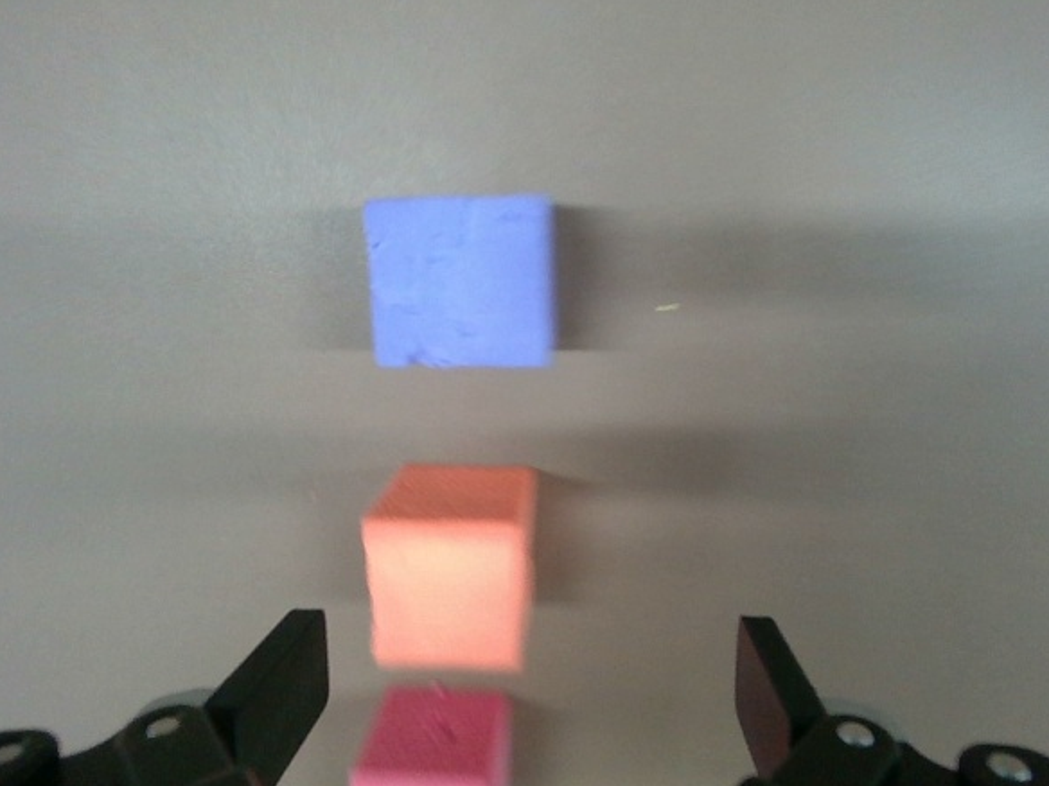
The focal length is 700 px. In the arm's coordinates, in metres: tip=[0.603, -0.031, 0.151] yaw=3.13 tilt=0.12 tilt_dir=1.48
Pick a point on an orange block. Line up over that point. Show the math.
Orange block: pixel (449, 528)
Spot straight below the gripper: (557, 459)
Gap right in the picture: about -0.039 m
Gap up in the picture: about -0.009 m
Picture right, in the arm's axes = (cos(yaw), sin(yaw)) = (cos(3.13), sin(3.13)) = (-1.000, 0.012)
Picture up, in the arm's axes = (-sin(yaw), cos(yaw)) = (-0.012, -1.000)
Move = gap right * picture right + gap up * picture up = -0.039 * (-1.000, 0.012) + (-0.009) * (-0.012, -1.000) = (0.039, 0.009) m
Target = tip + move = (0.603, -0.031) + (0.039, 0.009) = (0.642, -0.022) m
Length of the move = sqrt(0.039^2 + 0.009^2) = 0.040 m
Already lined up (within 0.02 m)? 0.040 >= 0.02, so no
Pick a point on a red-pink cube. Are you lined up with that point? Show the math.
Red-pink cube: pixel (437, 747)
Spot straight below the gripper: (557, 459)
Gap right in the picture: about -0.057 m
Gap up in the picture: about -0.125 m
Picture right, in the arm's axes = (cos(yaw), sin(yaw)) = (cos(3.13), sin(3.13)) = (-1.000, 0.012)
Picture up, in the arm's axes = (-sin(yaw), cos(yaw)) = (-0.012, -1.000)
Move = gap right * picture right + gap up * picture up = -0.057 * (-1.000, 0.012) + (-0.125) * (-0.012, -1.000) = (0.059, 0.124) m
Target = tip + move = (0.603, -0.031) + (0.059, 0.124) = (0.662, 0.093) m
Length of the move = sqrt(0.059^2 + 0.124^2) = 0.137 m
Lined up (within 0.02 m)? 0.137 >= 0.02, so no
